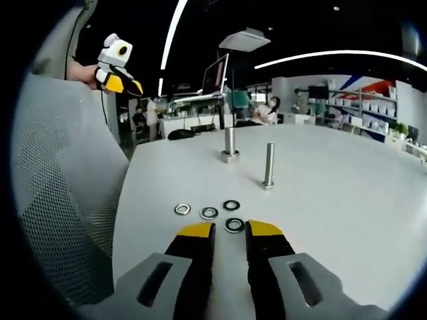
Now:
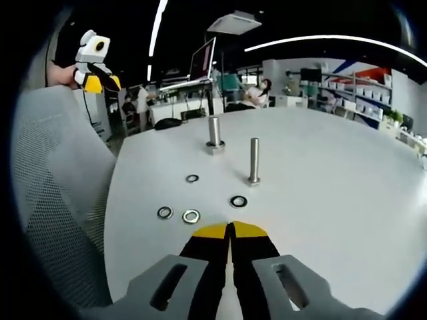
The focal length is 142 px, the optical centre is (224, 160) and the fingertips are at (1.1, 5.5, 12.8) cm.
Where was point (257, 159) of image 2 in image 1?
[272, 163]
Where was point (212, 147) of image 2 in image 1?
[227, 155]
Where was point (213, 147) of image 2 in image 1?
[228, 155]
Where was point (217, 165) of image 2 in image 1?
[231, 171]
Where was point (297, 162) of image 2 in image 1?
[308, 170]
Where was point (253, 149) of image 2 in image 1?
[268, 153]
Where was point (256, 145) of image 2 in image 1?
[272, 150]
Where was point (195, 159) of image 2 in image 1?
[209, 166]
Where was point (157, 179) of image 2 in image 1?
[172, 182]
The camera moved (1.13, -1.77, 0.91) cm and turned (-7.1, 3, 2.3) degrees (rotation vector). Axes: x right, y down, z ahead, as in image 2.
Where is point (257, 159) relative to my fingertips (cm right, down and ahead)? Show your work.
Same point in image 1: (272, 163)
Lens distortion: small
With the camera's turn undone = (272, 163) rotated by (7.1, -3, -2.3) degrees = (264, 144)
Disparity in y = 144 - 159 = -15 px
Pixels from centre = 144 - 160 = -16 px
Depth = (focal length * move down - pixels from centre * move ahead) / disparity = (142 * (-1.77) - (-16) * 0.91) / (-15) = (-251.34 - (-14.56)) / (-15) = -236.78 / (-15) = 15.8 cm
Right of the camera = (x - centre x) * depth / focal length = (257 - 224) * 15.8 / 142 = 3.7 cm
Down from the camera = (y - centre y) * depth / focal length = (159 - 160) * 15.8 / 142 = -0.1 cm
Offset = (right, down, depth) - fingertips = (3.7, -0.1, 15.8) - (1.1, 5.5, 12.8) = (2.6, -5.6, 3.0) cm
Would closing now pinch that exact spot? no
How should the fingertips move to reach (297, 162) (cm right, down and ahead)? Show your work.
Same point in image 1: (308, 170)
Lens distortion: too large to triangulate
Depth: about 21.1 cm
Right of the camera: about 12.0 cm
Down from the camera: about 0.3 cm
Offset = (right, down, depth) - fingertips = (12.0, 0.3, 21.1) - (1.1, 5.5, 12.8) = (10.9, -5.2, 8.3) cm
Would closing now pinch that exact spot? no
